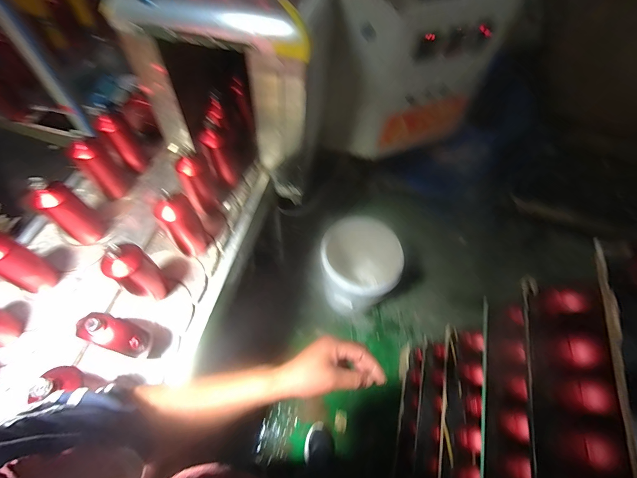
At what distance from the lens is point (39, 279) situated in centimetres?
72.5

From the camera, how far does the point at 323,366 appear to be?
392 millimetres

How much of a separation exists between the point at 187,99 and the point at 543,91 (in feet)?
6.431

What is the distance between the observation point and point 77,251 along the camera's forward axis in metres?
0.792

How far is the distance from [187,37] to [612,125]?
81.84 inches

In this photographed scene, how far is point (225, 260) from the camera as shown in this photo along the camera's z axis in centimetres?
80.9

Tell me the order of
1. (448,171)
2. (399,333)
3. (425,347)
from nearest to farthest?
(425,347)
(399,333)
(448,171)

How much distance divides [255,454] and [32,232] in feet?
3.243

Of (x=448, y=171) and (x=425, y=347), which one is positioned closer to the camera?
(x=425, y=347)

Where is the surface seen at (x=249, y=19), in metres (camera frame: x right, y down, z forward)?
(-0.143, -0.452, 0.664)

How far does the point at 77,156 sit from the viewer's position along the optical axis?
742 mm

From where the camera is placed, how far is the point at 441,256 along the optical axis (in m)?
1.555

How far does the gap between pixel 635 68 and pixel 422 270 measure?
4.796 feet

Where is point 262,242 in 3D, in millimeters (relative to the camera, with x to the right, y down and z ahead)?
(-226, 15, 1310)

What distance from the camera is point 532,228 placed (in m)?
1.507

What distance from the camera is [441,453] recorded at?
2.683 feet

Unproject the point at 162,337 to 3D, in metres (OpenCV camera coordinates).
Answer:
(-0.336, 0.212, 0.693)

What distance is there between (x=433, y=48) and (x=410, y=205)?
0.806 meters

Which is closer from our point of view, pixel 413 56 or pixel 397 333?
pixel 413 56

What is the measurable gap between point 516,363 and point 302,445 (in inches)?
32.81

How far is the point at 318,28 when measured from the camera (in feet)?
2.610

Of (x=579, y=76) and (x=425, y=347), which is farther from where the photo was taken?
(x=579, y=76)

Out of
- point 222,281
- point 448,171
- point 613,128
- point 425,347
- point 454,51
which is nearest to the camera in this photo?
point 222,281
